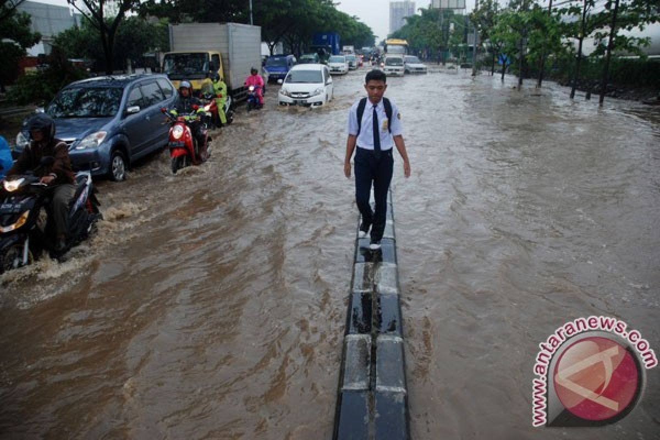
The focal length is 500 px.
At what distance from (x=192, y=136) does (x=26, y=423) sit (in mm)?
7281

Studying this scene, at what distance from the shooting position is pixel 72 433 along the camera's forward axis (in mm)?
3045

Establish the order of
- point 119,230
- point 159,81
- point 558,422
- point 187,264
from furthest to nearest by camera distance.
point 159,81
point 119,230
point 187,264
point 558,422

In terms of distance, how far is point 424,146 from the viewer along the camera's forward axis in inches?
470

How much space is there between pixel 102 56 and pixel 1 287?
3660 cm

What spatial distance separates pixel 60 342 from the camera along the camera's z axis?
4.01 m

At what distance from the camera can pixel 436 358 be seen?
12.1 ft

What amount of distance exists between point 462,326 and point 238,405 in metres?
1.94

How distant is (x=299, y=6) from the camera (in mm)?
37031

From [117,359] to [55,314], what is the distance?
1.08 metres

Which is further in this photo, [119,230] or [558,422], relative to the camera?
[119,230]

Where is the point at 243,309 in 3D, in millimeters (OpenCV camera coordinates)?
(-780, 804, 4461)

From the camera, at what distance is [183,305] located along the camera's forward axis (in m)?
4.55

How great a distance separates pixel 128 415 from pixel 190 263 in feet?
7.96

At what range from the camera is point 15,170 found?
17.5 feet

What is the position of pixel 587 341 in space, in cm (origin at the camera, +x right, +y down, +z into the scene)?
(190, 90, 366)

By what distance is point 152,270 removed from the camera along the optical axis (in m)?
5.29

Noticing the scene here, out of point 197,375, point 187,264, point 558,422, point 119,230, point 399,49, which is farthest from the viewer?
point 399,49

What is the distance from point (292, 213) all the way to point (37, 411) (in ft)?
14.1

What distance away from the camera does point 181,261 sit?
5508 mm

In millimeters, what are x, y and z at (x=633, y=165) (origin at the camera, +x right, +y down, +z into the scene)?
(5948, -1062, 9719)

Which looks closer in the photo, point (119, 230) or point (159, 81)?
point (119, 230)

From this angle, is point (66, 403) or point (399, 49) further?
point (399, 49)
